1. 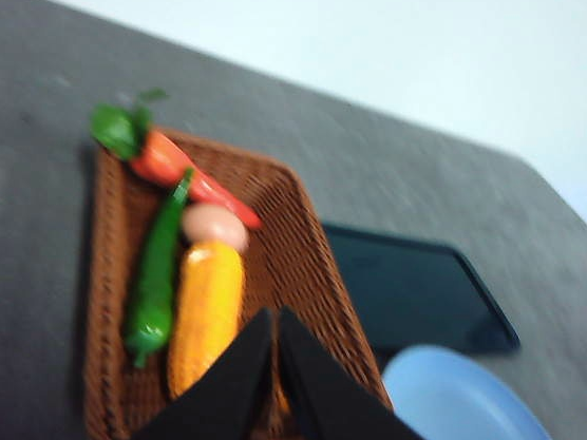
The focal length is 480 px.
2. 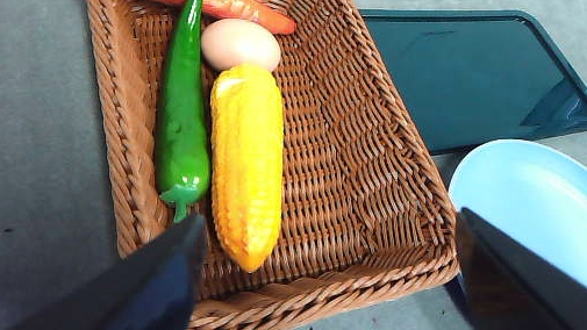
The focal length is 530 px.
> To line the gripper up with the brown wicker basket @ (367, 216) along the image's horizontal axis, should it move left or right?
right
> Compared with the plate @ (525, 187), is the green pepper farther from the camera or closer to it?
closer
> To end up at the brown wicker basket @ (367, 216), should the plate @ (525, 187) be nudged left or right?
left
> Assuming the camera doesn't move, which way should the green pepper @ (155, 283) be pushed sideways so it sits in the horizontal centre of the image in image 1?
right
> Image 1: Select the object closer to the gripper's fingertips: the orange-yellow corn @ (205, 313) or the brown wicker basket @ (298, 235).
the orange-yellow corn
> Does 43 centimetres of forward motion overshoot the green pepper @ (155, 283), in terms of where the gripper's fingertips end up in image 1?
yes
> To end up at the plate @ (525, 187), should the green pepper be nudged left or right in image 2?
right
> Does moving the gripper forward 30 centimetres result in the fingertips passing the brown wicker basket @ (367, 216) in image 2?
yes
